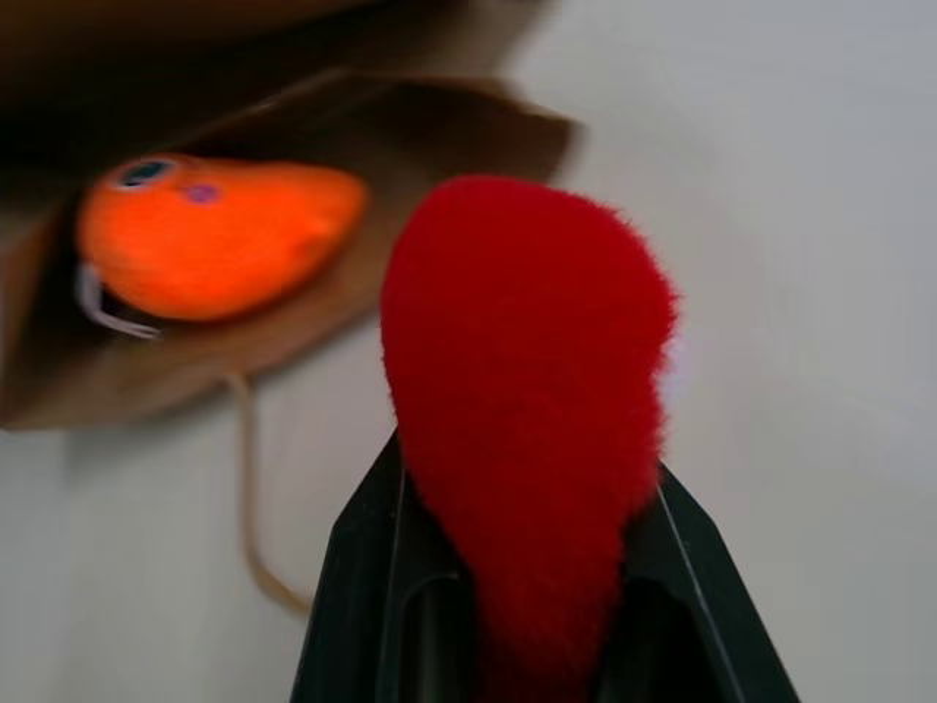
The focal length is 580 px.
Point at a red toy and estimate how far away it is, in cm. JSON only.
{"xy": [529, 314], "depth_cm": 6.1}
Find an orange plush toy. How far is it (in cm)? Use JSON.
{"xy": [191, 237], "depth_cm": 18.2}
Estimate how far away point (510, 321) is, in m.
0.061
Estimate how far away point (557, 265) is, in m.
0.062
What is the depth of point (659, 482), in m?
0.070
